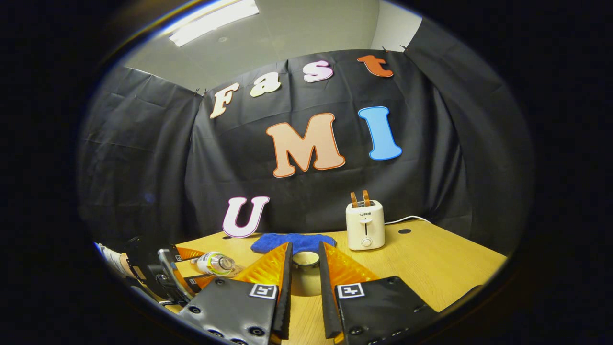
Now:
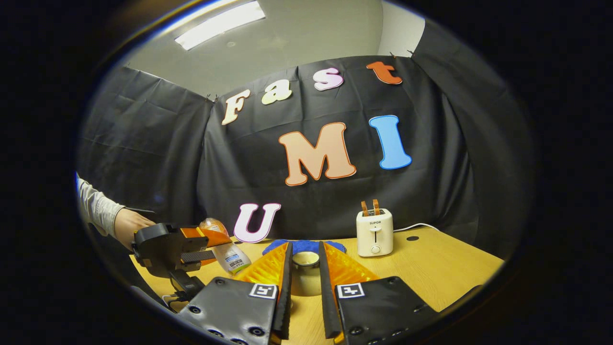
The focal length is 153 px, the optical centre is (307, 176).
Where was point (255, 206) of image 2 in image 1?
[244, 199]
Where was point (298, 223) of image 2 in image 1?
[287, 216]
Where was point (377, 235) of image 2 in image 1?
[367, 227]
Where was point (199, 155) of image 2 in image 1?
[187, 149]
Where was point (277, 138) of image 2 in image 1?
[264, 129]
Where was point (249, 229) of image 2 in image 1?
[238, 223]
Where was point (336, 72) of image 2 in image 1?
[326, 64]
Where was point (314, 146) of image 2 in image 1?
[302, 137]
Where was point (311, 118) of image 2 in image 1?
[299, 109]
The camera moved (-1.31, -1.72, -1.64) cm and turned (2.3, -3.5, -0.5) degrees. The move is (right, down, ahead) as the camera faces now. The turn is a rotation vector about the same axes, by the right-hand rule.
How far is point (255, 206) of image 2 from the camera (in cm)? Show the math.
In image 1: (244, 199)
Lens distortion: small
Corrected for the turn = (244, 199) rotated by (-2.3, 3.5, 0.5) degrees = (254, 204)
Shift in y = 204 − 206 = -2 px, too small to triangulate
Depth ≈ 86.7 cm
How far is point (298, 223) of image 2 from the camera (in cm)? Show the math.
In image 1: (287, 216)
Lens distortion: too large to triangulate
Depth ≈ 80.9 cm
